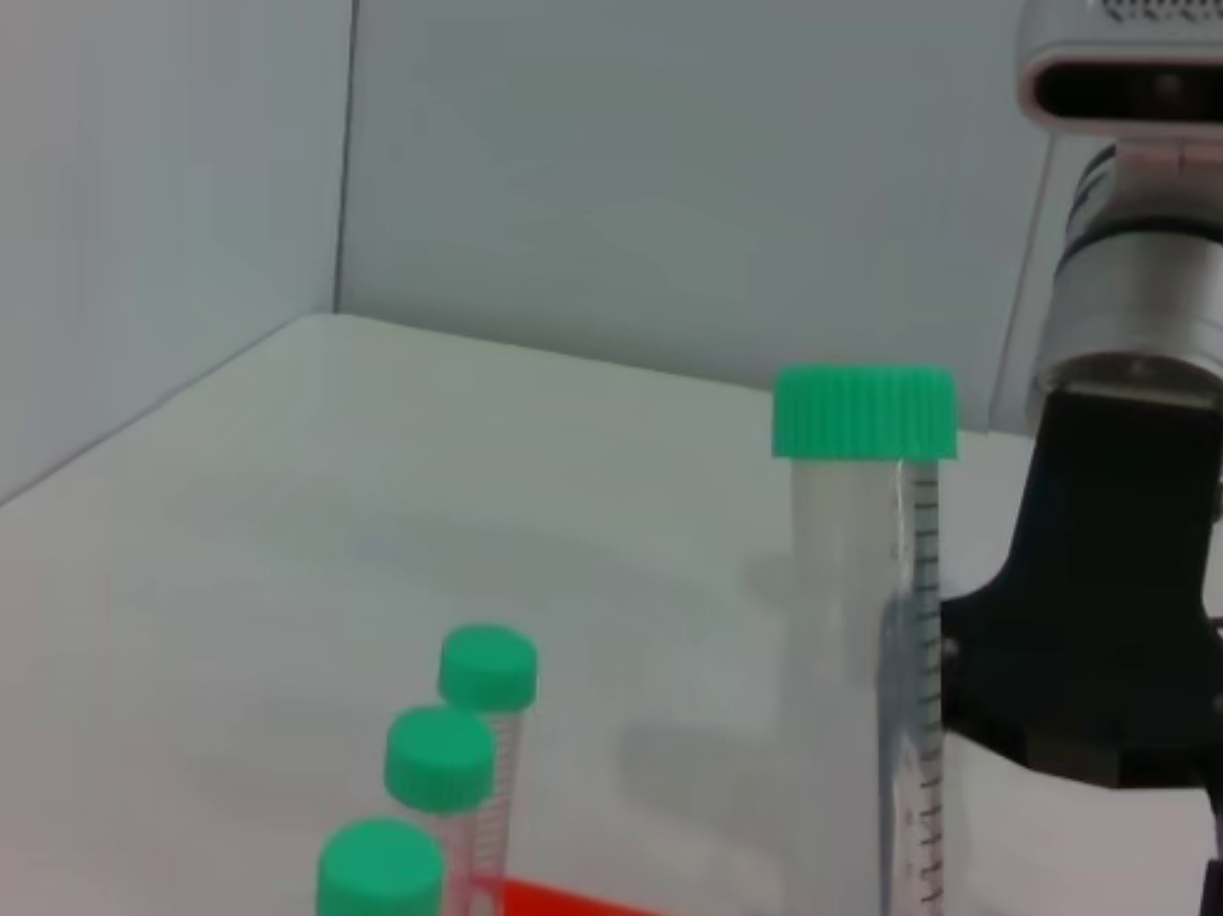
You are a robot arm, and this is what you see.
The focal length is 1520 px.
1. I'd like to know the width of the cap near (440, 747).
2.0cm
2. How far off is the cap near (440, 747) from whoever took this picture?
28.4cm
